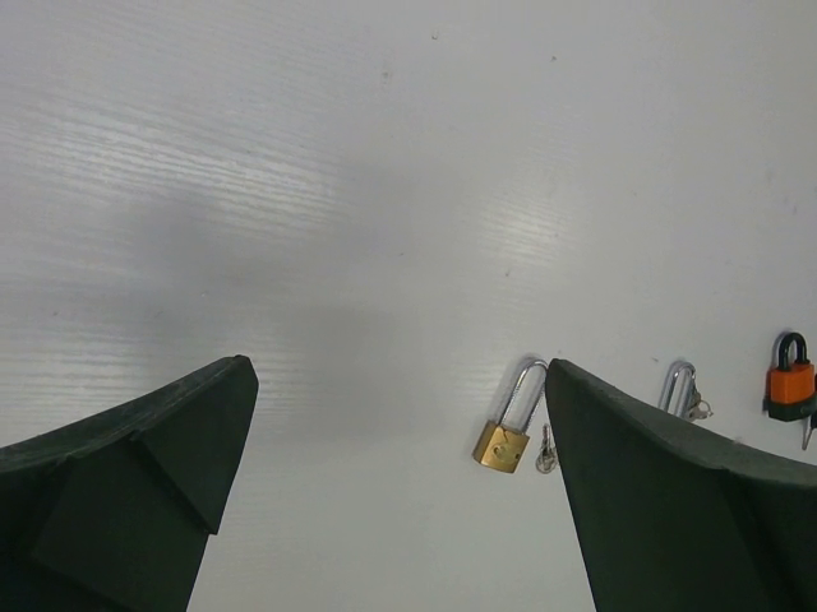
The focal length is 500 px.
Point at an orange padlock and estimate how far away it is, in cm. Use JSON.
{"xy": [790, 379], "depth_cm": 41.6}
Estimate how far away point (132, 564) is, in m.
0.088
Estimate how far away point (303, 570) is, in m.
0.281
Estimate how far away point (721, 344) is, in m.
0.396
